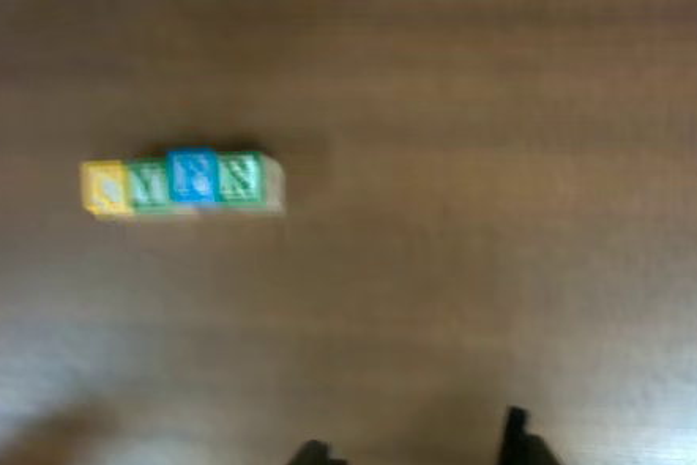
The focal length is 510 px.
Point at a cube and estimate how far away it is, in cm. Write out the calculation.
Pixel: (194, 175)
Edges: (192, 150), (195, 205)
Span in pixels = sqrt((195 - 192)^2 + (205 - 150)^2) = 55 px
True span: about 3.3 cm
Distance = focal length * true span / span in pixels = 510 * 3.3 / 55 = 30.6 cm
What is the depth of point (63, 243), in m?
0.364
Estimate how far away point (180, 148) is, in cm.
34.1
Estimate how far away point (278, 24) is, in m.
0.322
